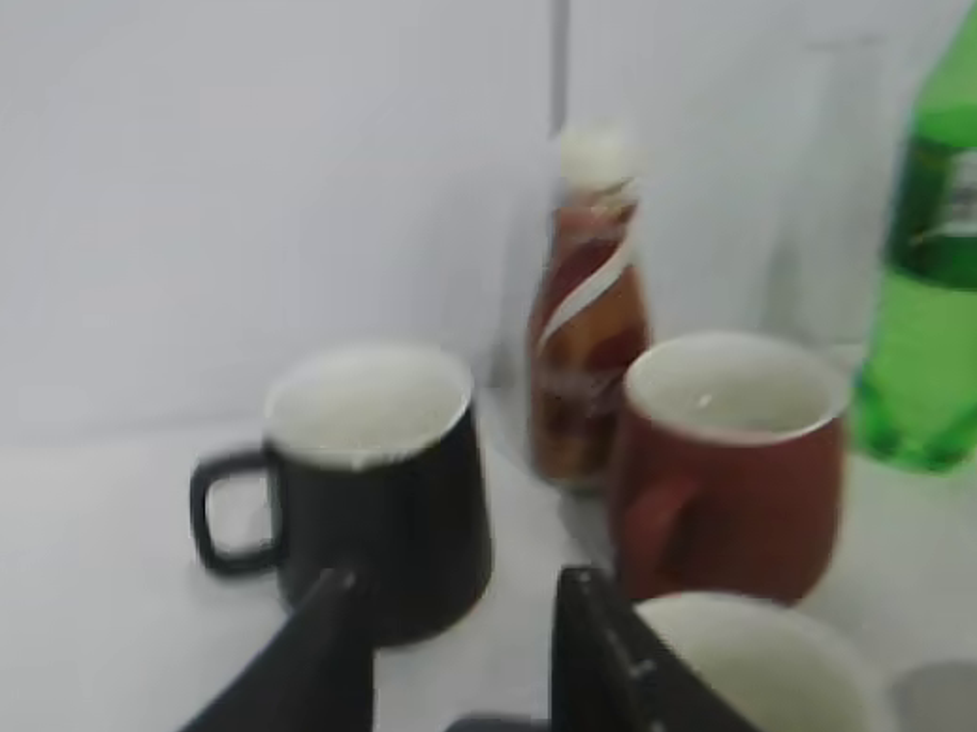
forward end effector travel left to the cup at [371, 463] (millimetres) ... 186
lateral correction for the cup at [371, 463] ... left
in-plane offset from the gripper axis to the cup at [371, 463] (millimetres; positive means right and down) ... [-27, 66]
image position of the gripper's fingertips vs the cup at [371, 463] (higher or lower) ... lower
